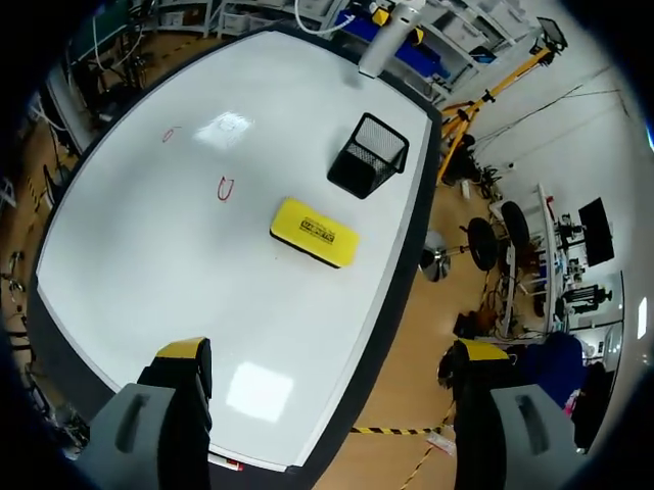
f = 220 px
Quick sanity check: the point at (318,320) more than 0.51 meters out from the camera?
No.
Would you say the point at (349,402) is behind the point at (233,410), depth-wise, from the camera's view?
Yes.
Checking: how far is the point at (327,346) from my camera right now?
0.268 meters.
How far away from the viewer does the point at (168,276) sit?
0.210 meters.
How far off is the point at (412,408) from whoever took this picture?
1.135 meters.
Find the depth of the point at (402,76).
1.312 meters.
